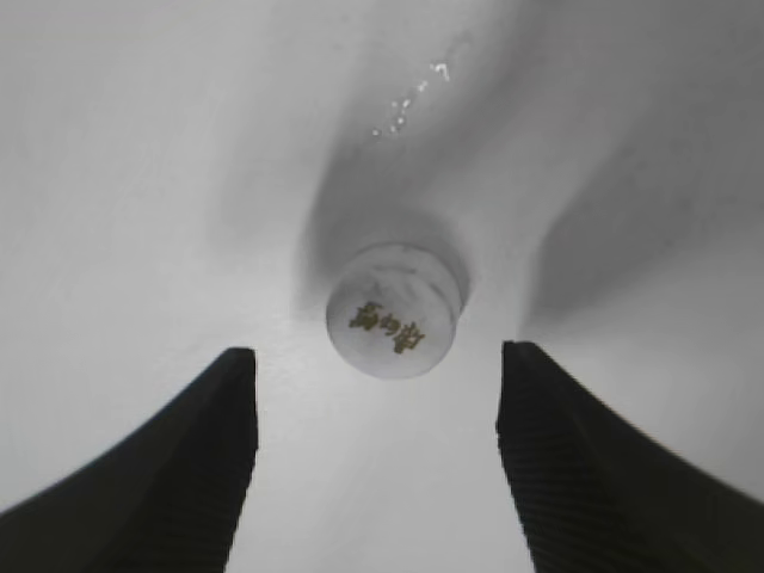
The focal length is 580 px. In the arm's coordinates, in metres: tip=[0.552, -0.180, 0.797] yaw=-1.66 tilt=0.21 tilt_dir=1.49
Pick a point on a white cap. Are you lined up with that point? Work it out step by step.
White cap: at (394, 308)
Where the gripper would land: (387, 362)
Gap right in the picture ~ 0.001 m
Gap up in the picture ~ 0.013 m
Picture right, in the arm's axes = (cos(yaw), sin(yaw)) = (cos(-1.66), sin(-1.66)) = (-0.089, -0.996)
Picture up, in the arm's axes = (-sin(yaw), cos(yaw)) = (0.996, -0.089)
Move = gap right * picture right + gap up * picture up = 0.001 * (-0.089, -0.996) + 0.013 * (0.996, -0.089) = (0.013, -0.002) m
Target = tip + move = (0.552, -0.180) + (0.013, -0.002) = (0.565, -0.182) m
Distance to move = sqrt(0.013**2 + (-0.002)**2) = 0.013 m
Lined up (within 0.02 m)? 0.013 < 0.02, so yes
